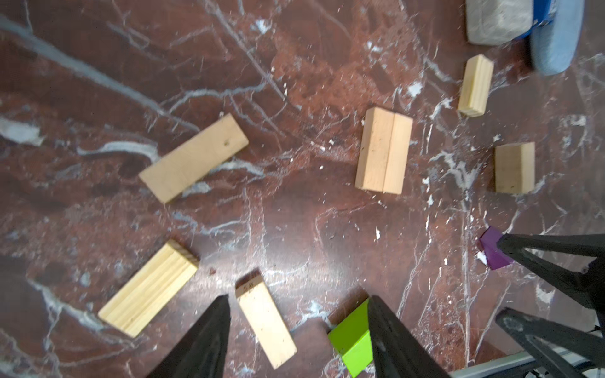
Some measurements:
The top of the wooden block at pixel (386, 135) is 16 mm above the floor.
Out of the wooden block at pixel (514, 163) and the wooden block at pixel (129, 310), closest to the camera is the wooden block at pixel (129, 310).
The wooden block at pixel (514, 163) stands 29 mm high.
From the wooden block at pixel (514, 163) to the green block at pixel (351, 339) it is 295 mm.
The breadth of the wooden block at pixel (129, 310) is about 30 mm.
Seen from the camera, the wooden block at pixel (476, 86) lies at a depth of 254 mm.
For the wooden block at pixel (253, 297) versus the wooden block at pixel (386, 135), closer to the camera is the wooden block at pixel (253, 297).
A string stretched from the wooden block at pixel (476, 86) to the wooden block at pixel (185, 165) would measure 326 mm.
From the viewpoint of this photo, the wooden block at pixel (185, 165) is 156 mm away.
